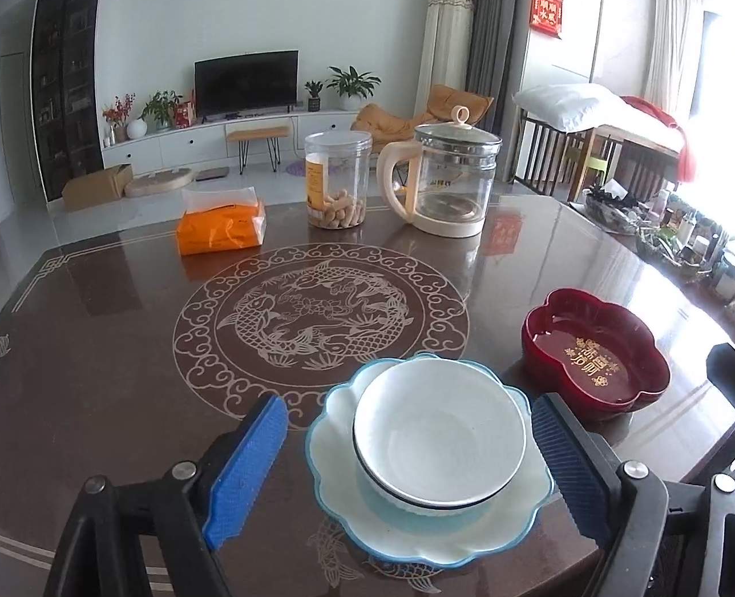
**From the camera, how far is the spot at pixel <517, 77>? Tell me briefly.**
Roughly 195 centimetres.

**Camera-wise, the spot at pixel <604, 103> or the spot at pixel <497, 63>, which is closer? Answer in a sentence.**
That would be the spot at pixel <604, 103>.

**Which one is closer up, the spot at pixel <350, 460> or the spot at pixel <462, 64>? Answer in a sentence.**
The spot at pixel <350, 460> is closest.

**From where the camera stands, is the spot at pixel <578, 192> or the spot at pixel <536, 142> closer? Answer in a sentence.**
The spot at pixel <578, 192> is nearer.

